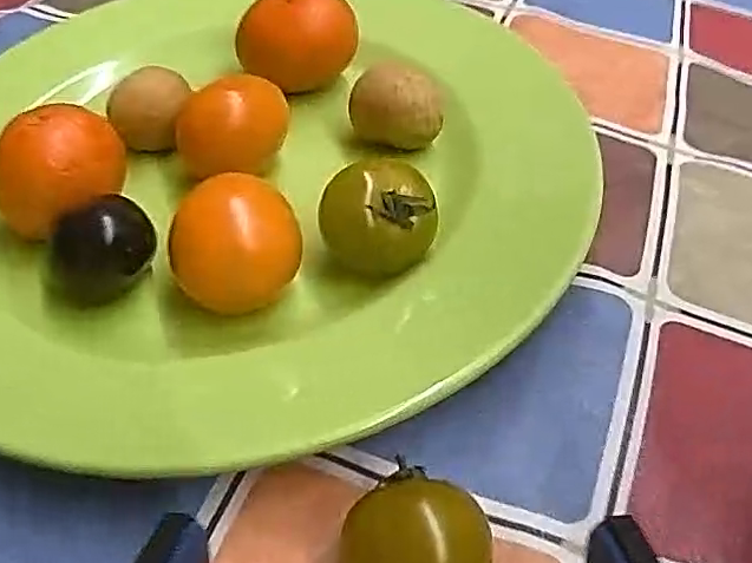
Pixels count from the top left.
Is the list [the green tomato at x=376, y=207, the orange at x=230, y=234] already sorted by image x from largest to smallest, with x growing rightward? yes
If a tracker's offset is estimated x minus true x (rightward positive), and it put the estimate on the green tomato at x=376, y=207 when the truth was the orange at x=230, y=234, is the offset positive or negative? positive
